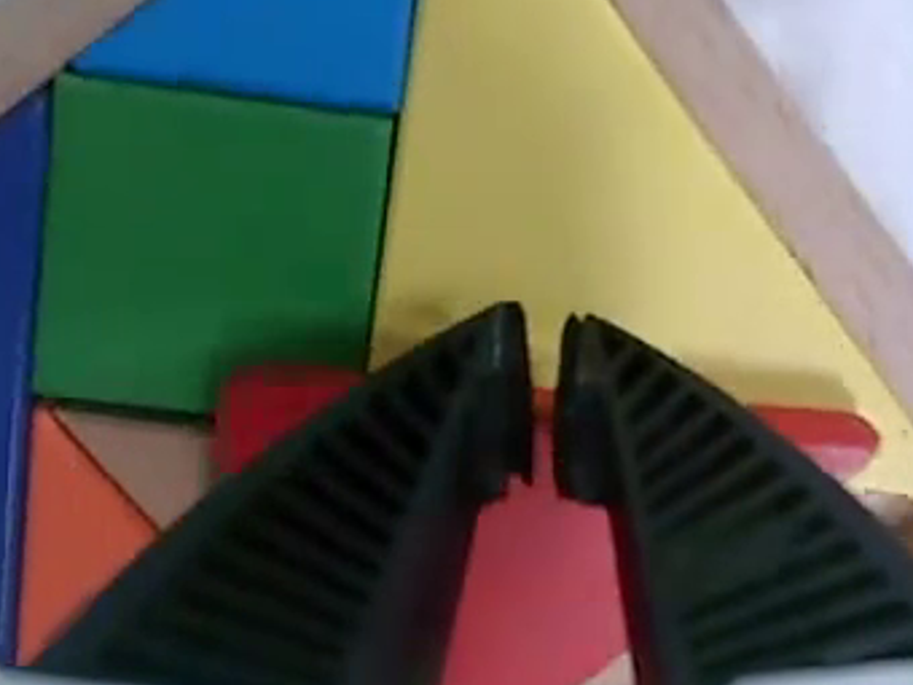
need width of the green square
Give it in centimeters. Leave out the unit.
3.4

